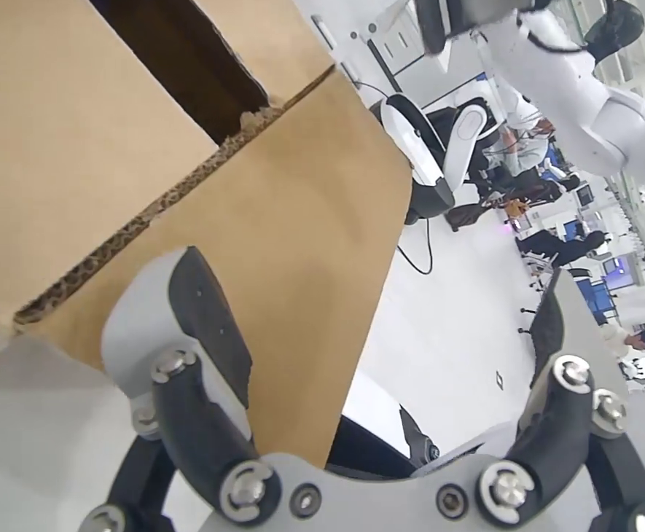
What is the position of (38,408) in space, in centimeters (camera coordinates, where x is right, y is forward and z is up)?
(-17.2, 23.1, -8.6)

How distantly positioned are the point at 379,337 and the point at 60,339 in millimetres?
1570

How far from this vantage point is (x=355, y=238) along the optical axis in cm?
22.4

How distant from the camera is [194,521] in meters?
0.275

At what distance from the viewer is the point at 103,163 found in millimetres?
132

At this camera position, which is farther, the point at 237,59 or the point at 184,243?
the point at 237,59

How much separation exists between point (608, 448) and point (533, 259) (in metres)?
4.874

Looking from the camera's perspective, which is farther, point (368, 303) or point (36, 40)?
point (368, 303)

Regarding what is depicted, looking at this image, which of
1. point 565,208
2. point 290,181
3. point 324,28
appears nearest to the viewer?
point 290,181

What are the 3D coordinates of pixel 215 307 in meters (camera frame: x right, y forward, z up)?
(-0.032, 0.112, -0.012)

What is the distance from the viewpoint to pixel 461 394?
6.567 feet

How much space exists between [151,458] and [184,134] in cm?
13.0

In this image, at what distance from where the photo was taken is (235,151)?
0.185 meters

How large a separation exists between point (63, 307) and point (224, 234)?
0.064 m

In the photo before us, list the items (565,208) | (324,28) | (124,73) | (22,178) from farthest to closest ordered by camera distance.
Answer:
(565,208) → (324,28) → (124,73) → (22,178)

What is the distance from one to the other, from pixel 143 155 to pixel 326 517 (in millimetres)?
141

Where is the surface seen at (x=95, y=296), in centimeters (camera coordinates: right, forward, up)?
(-7.2, 12.2, -1.0)

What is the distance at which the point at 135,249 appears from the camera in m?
0.135

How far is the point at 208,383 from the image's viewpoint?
8.6cm

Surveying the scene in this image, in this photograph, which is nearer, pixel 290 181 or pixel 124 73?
pixel 124 73

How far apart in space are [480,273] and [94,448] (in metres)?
3.096

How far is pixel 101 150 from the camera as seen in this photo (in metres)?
0.133

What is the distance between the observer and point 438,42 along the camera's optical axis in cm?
25.9
